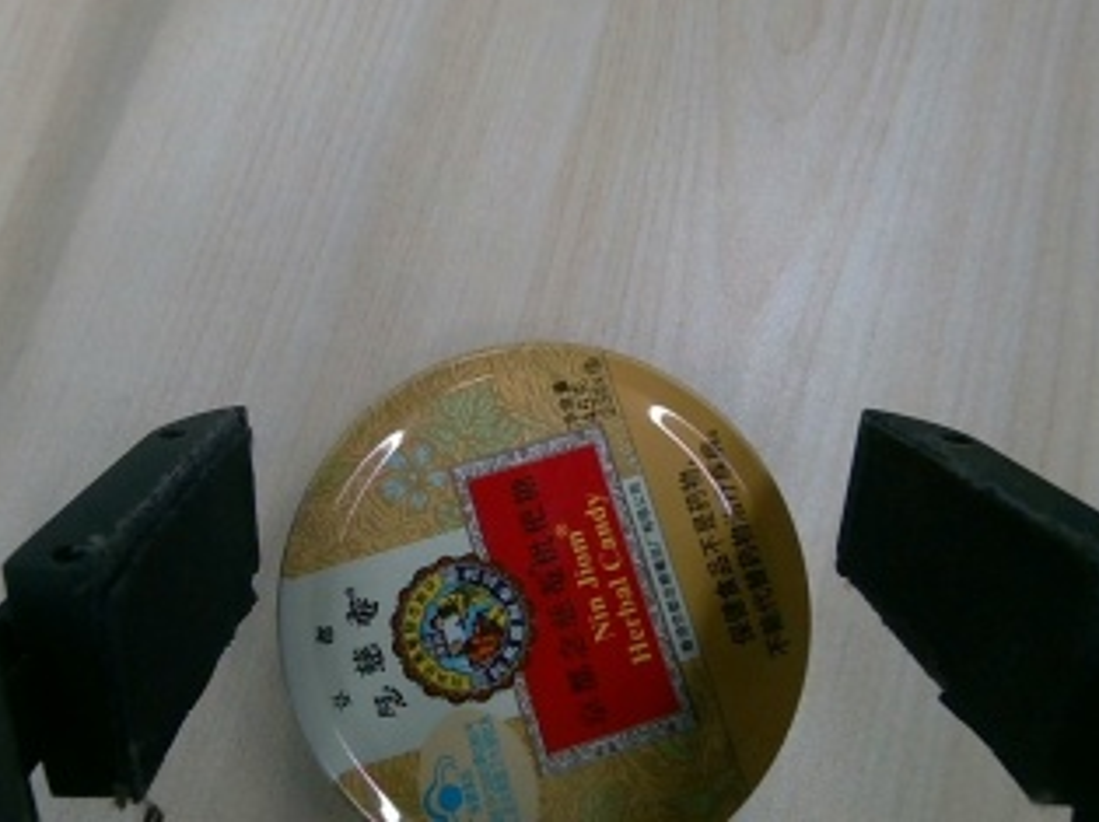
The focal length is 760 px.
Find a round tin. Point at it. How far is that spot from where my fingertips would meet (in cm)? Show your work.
Where the fingertips would meet: pixel (548, 453), depth ≈ 11.4 cm
Round tin: pixel (540, 603), depth ≈ 9.9 cm
Forward = object depth − fingertip depth = 9.9 − 11.4 = -1.5 cm
Right of the fingertips ≈ -0.2 cm
Down from the fingertips ≈ 1.9 cm
Total distance = √(forward² + right² + down²) = √((-1.5)² + (-0.2)² + 1.9²) = 2.4 cm
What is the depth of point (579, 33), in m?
0.141
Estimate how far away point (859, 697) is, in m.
0.123
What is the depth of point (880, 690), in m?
0.123
